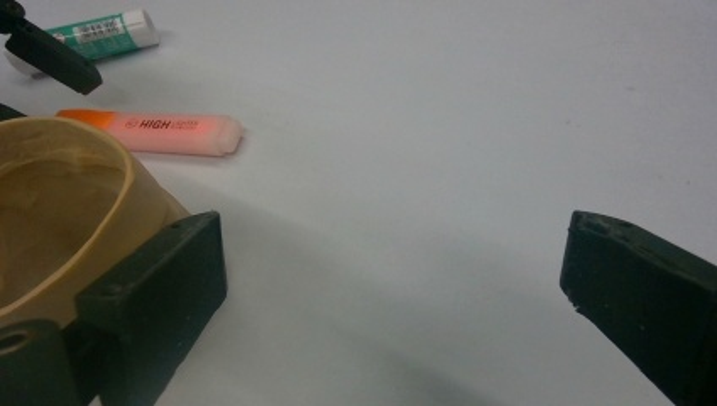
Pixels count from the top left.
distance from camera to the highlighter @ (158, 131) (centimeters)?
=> The depth is 20.6cm.
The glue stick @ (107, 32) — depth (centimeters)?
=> I'd estimate 26.2cm.
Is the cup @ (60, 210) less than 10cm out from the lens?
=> No
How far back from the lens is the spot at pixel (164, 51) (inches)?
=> 11.0in from the camera.
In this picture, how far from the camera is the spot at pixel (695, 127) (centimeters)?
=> 19.8cm or so.
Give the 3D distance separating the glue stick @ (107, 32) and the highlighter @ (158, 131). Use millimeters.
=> roughly 120mm
